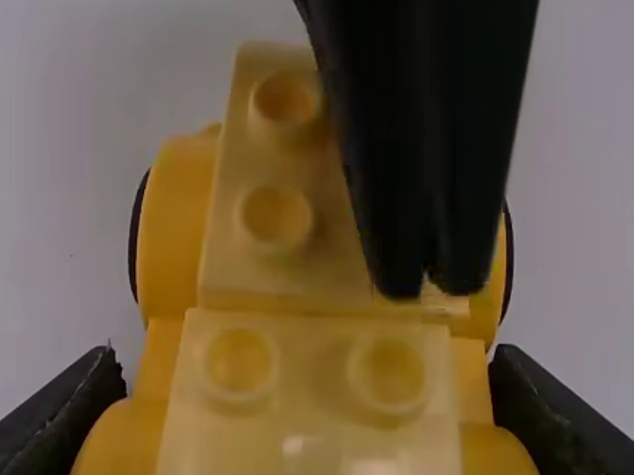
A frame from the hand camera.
range to the partly built yellow plastic-block taxi at 316,463 - 2.4 inches
the partly built yellow plastic-block taxi at 316,463 offset left or right - right by 0.1 inches
